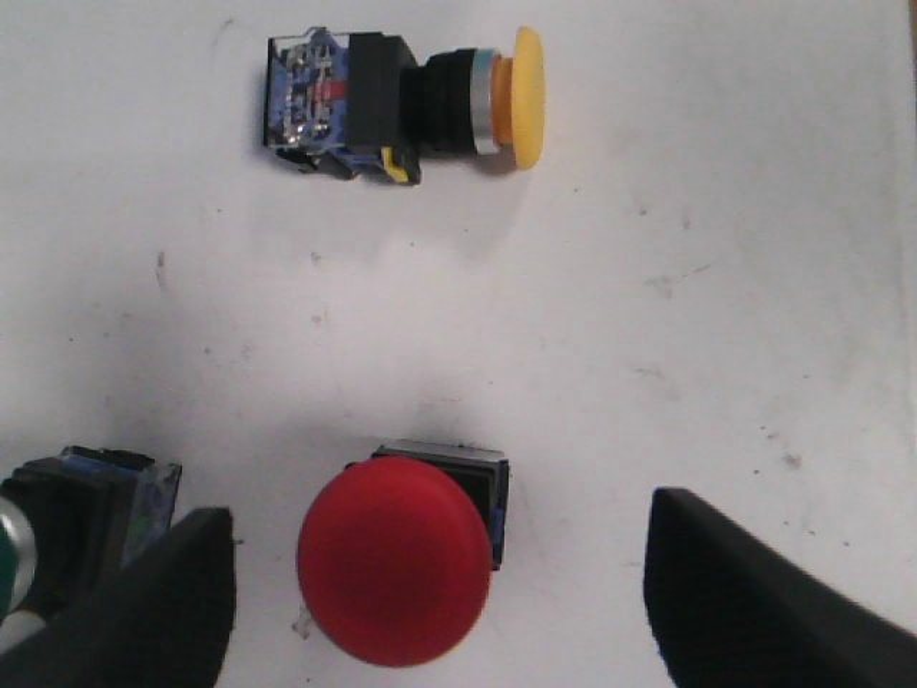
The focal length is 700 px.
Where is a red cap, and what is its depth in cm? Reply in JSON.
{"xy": [393, 538], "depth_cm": 14.3}
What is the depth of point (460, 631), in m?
0.143
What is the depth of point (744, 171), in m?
0.216
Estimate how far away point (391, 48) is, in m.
0.200
